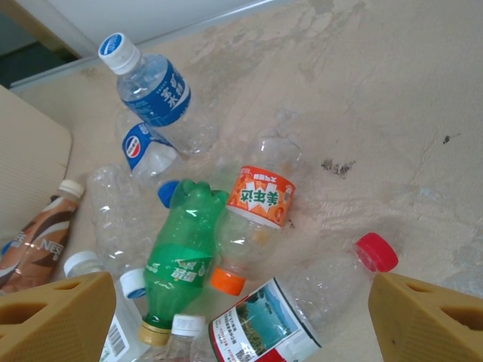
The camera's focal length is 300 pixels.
> Using the camera axes x forward, y left, z up, what are the x, y, z coordinates of the green bottle in centimetres?
27.6, 5.6, -7.5
> I need the 3D location of the orange label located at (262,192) in the camera's coordinate frame (x forward, y left, z up). What is it in centimetres?
26.4, -2.0, -1.2
